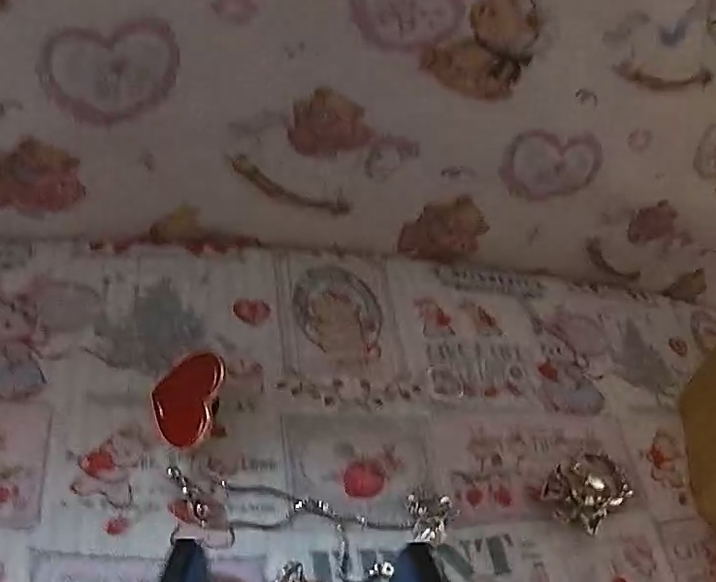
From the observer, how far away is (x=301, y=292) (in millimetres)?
182

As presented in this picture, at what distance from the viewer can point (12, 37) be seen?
119mm

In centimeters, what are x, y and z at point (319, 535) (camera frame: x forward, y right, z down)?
(13.2, -0.8, 5.7)

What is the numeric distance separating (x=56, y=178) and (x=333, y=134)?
8.0 centimetres

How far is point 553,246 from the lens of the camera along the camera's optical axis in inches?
8.47

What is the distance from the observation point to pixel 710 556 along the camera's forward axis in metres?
0.157

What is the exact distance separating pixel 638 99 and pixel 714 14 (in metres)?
0.040

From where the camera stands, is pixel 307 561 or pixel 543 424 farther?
pixel 543 424

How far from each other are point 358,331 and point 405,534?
0.064 meters

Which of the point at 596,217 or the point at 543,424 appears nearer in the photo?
the point at 543,424

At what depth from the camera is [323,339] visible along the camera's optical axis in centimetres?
17.3

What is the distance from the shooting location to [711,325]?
246mm

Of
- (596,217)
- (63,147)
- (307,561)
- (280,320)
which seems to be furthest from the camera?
(596,217)

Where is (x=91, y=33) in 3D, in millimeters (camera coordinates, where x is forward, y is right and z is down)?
(126, -62, -66)

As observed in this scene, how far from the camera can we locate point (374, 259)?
200mm

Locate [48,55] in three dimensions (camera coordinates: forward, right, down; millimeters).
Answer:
(127, -74, -62)

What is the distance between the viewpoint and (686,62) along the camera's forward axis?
157 millimetres

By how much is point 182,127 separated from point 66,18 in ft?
0.148

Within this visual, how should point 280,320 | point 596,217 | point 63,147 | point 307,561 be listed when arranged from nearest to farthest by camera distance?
1. point 307,561
2. point 63,147
3. point 280,320
4. point 596,217

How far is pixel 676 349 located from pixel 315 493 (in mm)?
170

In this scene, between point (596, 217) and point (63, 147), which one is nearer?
point (63, 147)

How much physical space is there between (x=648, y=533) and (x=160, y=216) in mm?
178

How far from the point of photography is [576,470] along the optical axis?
0.164 m
